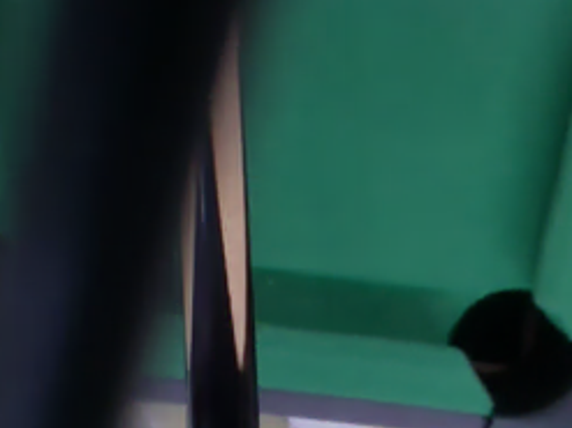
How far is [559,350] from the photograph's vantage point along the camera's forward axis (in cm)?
33.9

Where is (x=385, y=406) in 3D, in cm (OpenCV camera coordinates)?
(3.1, 6.0, 32.5)

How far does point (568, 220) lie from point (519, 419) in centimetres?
6.4

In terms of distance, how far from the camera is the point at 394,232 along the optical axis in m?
0.33

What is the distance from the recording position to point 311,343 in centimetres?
31.9

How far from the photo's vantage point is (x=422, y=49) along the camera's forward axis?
0.32m

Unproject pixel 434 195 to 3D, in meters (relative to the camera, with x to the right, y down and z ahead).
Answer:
(0.046, -0.006, 0.332)

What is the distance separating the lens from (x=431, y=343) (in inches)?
13.47

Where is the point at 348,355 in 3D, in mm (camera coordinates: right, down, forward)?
(19, 43, 321)

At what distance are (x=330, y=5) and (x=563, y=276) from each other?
11.0 centimetres

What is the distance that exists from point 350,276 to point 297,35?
0.254ft

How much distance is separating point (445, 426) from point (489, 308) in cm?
4.2

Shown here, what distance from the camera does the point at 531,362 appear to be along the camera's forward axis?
0.35 metres

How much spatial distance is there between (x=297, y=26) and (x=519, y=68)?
0.07 metres

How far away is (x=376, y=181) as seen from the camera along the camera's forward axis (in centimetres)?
32.8

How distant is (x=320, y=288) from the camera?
0.33 m

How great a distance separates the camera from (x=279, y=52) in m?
0.32
